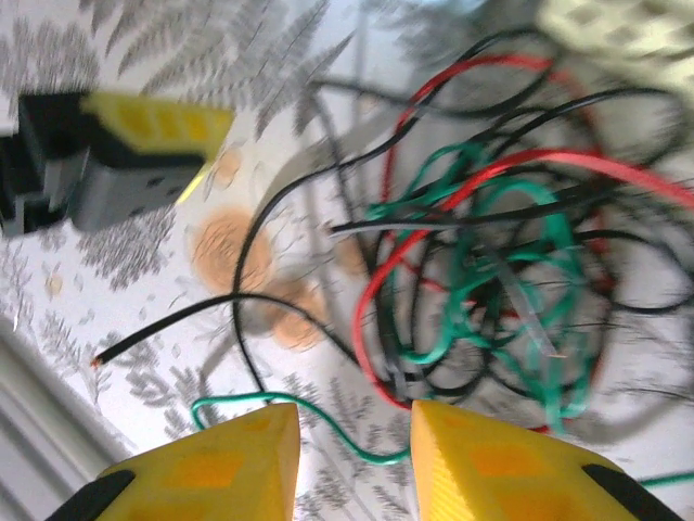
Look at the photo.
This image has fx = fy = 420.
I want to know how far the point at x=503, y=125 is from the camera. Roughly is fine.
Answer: 0.17 metres
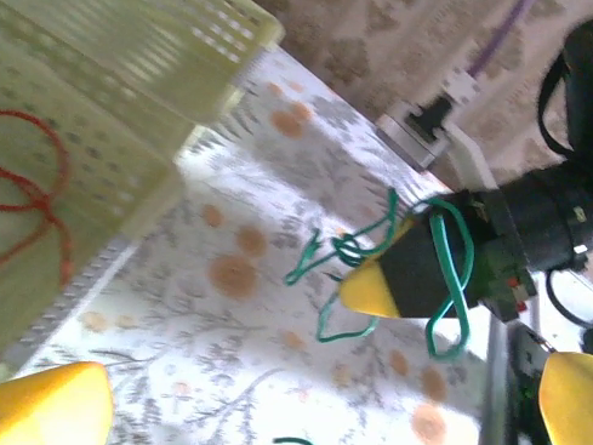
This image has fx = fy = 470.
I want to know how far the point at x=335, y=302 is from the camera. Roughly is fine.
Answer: 0.41 metres
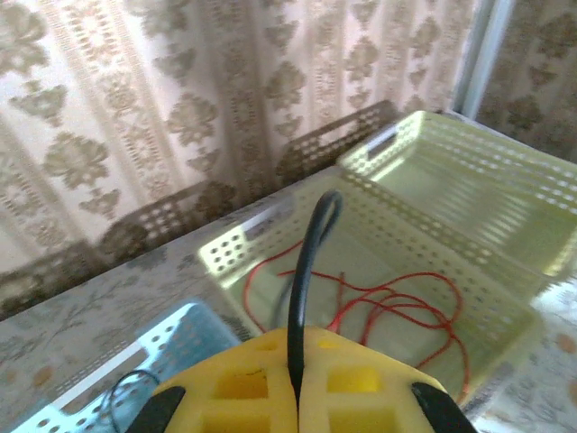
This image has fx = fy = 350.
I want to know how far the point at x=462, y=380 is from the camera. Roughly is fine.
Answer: 0.35 metres
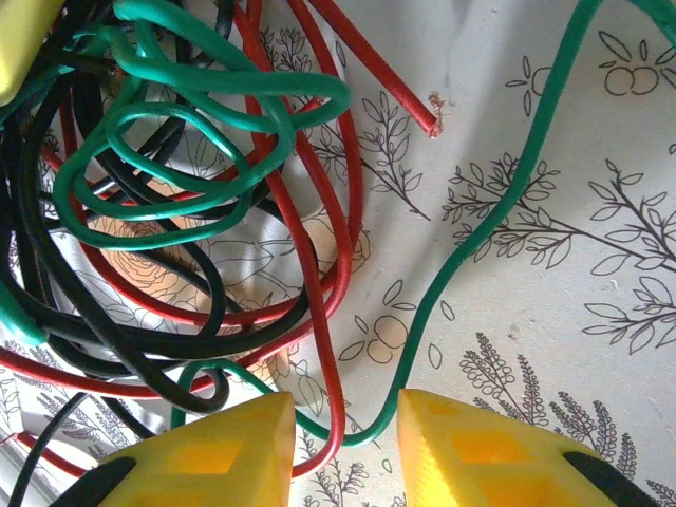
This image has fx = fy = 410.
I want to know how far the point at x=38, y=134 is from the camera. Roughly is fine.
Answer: 0.09 metres
